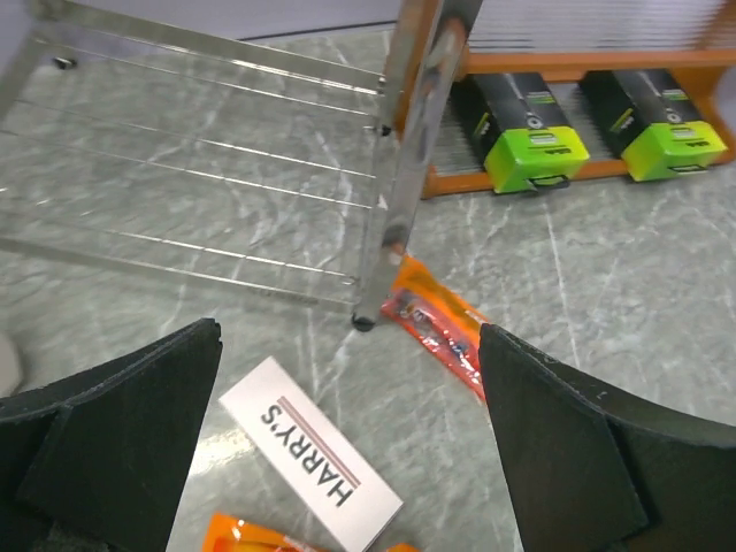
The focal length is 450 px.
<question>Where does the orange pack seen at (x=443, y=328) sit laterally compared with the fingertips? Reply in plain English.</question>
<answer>Looks like 8.0cm to the right.</answer>
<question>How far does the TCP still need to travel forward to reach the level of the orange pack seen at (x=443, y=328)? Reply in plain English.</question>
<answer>Close to 16.7cm.</answer>
